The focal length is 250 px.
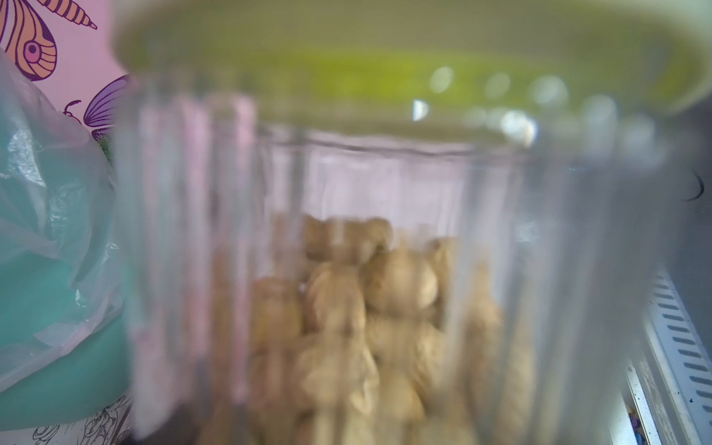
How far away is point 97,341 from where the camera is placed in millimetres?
209

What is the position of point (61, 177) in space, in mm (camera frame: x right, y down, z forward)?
(-180, -24, 159)

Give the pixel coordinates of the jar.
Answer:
(385, 185)

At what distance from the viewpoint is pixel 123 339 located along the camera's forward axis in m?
0.234

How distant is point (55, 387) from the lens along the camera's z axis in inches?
7.60

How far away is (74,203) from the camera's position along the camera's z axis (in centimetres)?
16.6

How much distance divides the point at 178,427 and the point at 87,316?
169mm

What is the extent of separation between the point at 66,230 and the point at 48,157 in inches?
1.71

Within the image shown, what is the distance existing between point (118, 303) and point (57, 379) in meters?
0.064

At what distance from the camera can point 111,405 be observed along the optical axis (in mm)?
258

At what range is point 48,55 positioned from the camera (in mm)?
389

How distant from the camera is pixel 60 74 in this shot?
405 mm

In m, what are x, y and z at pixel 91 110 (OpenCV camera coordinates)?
(-0.454, -0.181, 0.448)

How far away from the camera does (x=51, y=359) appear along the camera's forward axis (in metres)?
0.160
